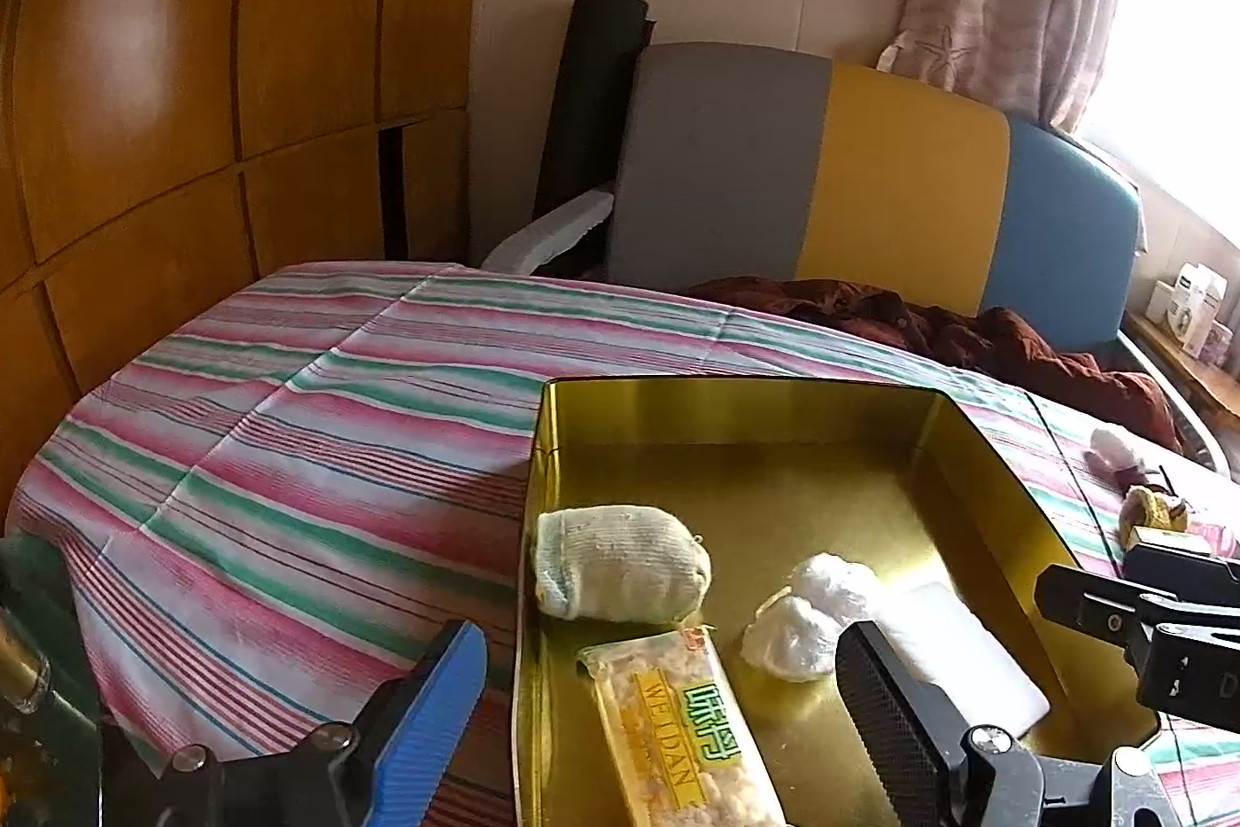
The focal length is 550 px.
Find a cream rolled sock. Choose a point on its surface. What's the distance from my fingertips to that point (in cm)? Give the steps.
Where the fingertips would meet: at (656, 618), depth ≈ 13.1 cm
Cream rolled sock: at (618, 576), depth ≈ 22.6 cm
Forward = object depth - fingertip depth = 22.6 - 13.1 = 9.5 cm
Right of the fingertips ≈ -1.6 cm
Down from the fingertips ≈ 0.7 cm
Distance = √(forward² + right² + down²) = √(9.5² + (-1.6)² + 0.7²) = 9.7 cm
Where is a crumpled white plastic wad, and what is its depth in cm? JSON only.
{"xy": [804, 620], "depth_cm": 21.1}
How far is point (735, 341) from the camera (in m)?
0.478
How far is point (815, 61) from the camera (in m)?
0.787
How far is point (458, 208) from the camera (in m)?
1.237
